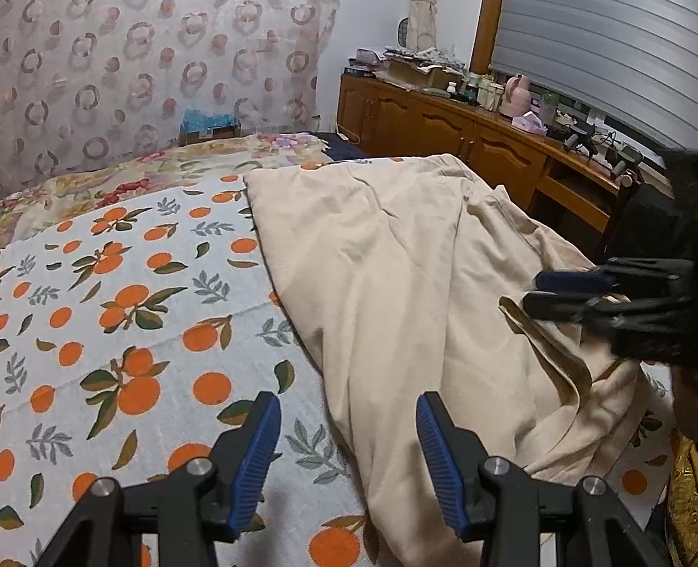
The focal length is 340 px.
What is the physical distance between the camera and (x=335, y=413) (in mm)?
158

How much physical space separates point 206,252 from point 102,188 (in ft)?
3.426

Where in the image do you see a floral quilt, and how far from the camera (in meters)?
[142, 176], 1.001 meters

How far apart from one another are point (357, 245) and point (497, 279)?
11.2cm

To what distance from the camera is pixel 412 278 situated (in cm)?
23.2

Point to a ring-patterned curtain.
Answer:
(131, 53)

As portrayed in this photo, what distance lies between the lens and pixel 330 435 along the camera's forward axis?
15.7 centimetres

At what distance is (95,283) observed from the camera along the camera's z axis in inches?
8.38

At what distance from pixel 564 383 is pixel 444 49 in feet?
7.106

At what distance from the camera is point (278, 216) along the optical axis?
0.949 ft

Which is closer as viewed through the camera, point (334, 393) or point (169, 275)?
point (334, 393)

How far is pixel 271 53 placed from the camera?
1.658 meters

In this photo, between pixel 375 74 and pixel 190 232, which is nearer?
pixel 190 232

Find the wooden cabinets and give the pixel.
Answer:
(443, 126)

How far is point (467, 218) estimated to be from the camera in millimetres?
308

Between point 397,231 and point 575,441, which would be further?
point 397,231

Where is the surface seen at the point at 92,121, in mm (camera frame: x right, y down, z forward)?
(-1383, -922, 1322)

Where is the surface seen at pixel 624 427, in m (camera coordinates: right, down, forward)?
(0.183, 0.090, 0.157)

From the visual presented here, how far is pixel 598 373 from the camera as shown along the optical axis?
0.188 m

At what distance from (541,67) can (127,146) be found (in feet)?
7.484
